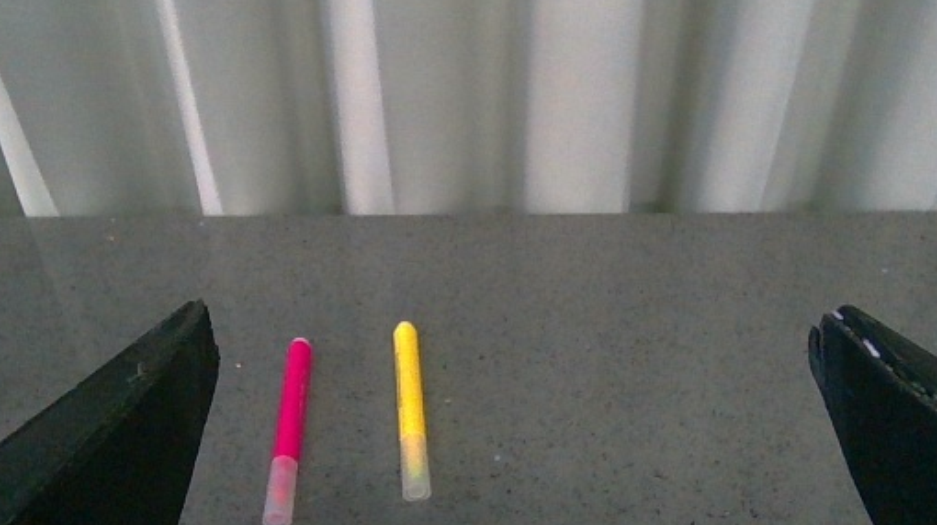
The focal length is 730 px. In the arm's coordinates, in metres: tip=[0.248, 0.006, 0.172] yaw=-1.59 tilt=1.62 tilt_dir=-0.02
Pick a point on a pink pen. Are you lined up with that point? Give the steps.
Pink pen: pixel (293, 401)
Spot straight below the gripper: below the image
Gap right in the image ~ -0.111 m
Gap up in the image ~ 0.254 m
Image right, in the arm's axes = (cos(yaw), sin(yaw)) = (cos(-1.59), sin(-1.59)) = (-0.019, -1.000)
Image up, in the arm's axes = (-sin(yaw), cos(yaw)) = (1.000, -0.019)
Move = gap right * image right + gap up * image up = -0.111 * (-0.019, -1.000) + 0.254 * (1.000, -0.019) = (0.256, 0.106) m
Target = tip + move = (0.248, 0.006) + (0.256, 0.106) = (0.504, 0.112) m
Distance to move = sqrt(0.256**2 + 0.106**2) = 0.277 m
Lined up (within 0.02 m)? 0.277 >= 0.02, so no
